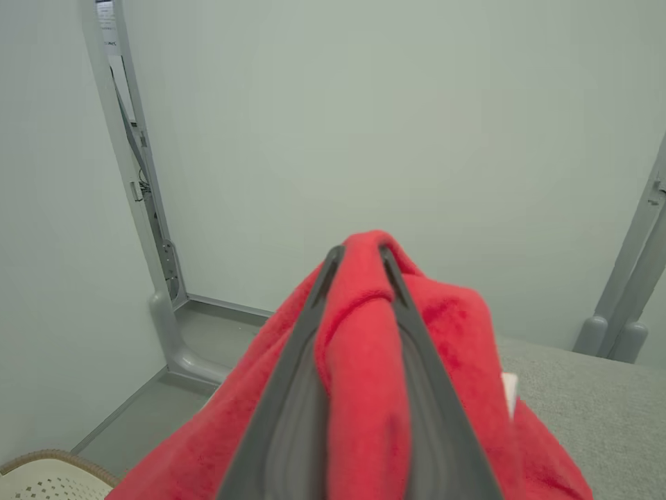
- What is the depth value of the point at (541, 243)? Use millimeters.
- About 591 millimeters
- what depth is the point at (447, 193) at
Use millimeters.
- About 611 millimeters
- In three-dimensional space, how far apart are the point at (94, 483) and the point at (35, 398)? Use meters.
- About 0.156 meters
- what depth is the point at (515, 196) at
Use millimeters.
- About 571 millimeters
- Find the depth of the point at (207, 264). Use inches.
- About 35.9 inches
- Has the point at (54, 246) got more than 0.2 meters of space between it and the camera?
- Yes
